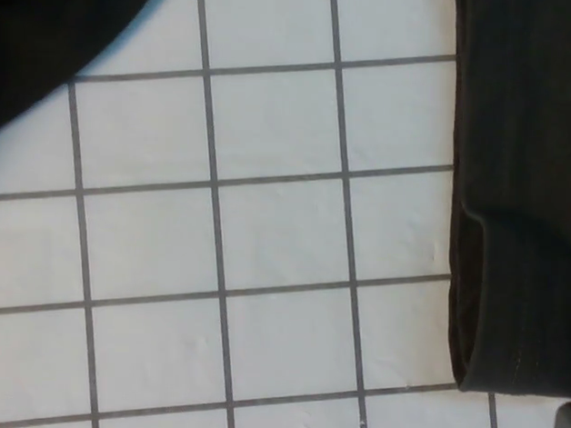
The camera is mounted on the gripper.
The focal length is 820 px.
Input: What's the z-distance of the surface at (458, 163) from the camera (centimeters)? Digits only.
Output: 29.2
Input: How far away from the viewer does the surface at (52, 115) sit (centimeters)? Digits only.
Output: 29.4
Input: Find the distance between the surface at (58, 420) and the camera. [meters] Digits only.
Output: 0.289
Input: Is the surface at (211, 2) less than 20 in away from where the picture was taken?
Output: yes
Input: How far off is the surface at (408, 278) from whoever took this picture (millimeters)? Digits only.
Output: 297
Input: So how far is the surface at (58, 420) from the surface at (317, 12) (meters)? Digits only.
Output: 0.172
